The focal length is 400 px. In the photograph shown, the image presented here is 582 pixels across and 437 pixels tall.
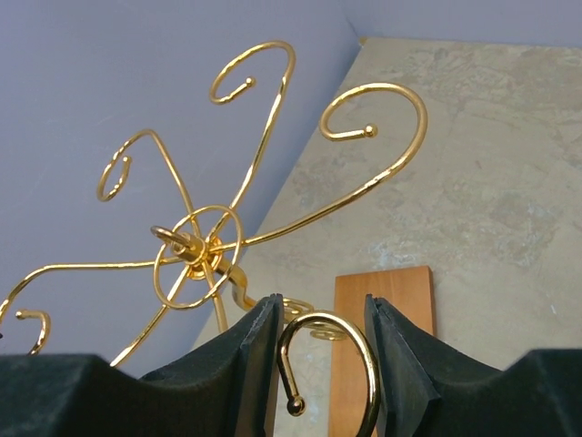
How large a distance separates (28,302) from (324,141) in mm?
445

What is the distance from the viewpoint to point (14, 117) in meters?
0.422

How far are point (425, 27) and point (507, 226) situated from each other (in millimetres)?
342

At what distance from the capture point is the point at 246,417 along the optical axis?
0.081 m

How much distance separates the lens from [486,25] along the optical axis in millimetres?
516

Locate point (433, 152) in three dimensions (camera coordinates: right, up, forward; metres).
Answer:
(0.192, 0.089, 0.517)

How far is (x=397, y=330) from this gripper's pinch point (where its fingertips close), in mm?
51

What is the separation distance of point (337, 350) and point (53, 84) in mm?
422

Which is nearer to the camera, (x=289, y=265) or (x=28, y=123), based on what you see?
(x=28, y=123)

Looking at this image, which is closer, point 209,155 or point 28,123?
point 28,123

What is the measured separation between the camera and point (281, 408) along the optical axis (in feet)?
1.637

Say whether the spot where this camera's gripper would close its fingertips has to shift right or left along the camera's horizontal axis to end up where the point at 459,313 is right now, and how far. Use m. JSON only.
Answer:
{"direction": "right", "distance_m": 0.174}

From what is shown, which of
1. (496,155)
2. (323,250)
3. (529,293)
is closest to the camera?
(529,293)

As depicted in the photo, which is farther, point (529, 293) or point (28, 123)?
point (28, 123)

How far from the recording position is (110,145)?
1.611 ft

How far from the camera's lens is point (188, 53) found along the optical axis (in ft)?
1.690

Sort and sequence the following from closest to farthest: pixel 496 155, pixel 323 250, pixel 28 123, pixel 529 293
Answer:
pixel 529 293 → pixel 28 123 → pixel 496 155 → pixel 323 250

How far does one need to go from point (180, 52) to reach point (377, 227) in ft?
1.098

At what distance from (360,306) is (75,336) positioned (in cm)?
36.6

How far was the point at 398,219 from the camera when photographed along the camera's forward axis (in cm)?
50.8

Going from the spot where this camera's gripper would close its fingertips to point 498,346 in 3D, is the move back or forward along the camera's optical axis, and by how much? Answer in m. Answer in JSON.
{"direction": "forward", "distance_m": 0.239}

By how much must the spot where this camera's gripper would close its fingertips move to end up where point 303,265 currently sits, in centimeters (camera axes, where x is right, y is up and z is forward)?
(0.5, -3.9, 41.8)

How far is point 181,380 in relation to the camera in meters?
0.069

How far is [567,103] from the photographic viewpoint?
0.440m

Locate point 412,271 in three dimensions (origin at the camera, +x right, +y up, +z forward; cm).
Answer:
(14.3, -6.2, 45.0)

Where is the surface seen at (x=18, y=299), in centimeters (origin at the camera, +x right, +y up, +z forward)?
(-30.4, -9.2, 47.2)

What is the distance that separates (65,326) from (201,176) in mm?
256
